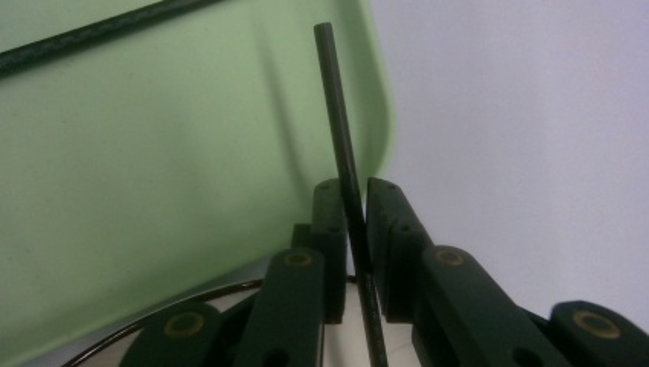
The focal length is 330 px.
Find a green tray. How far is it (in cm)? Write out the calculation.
Location: (167, 150)
Edges: (131, 36), (216, 275)
Size in pixels = sqrt((216 - 131)**2 + (275 - 36)**2) = 254 px
Physical size ~ 8.0 cm
Depth = focal length * physical size / size in pixels = 330 * 8.0 / 254 = 10.4 cm
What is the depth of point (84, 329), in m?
0.104
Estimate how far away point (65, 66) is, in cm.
9.5
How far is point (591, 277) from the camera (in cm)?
19.5
